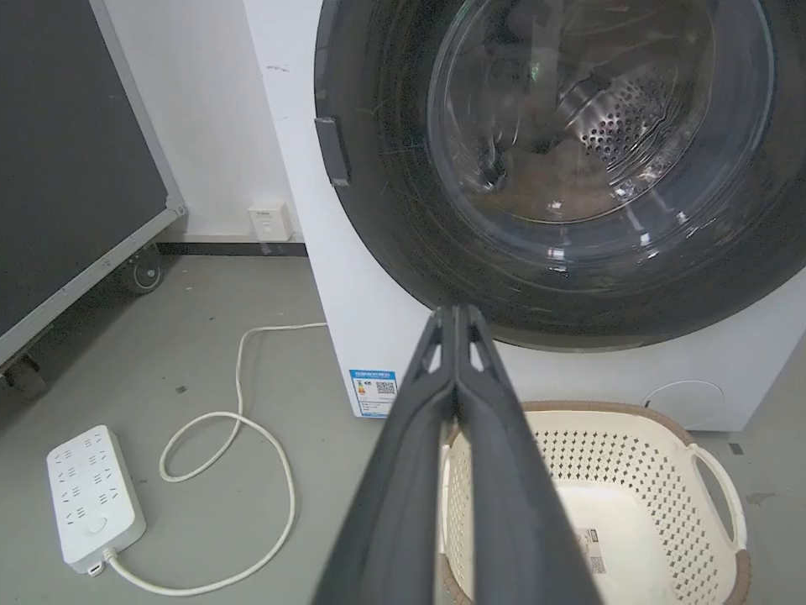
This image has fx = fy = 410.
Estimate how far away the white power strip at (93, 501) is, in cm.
55.9
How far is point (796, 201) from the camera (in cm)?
36.1
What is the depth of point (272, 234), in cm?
111.9
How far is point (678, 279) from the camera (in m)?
0.42
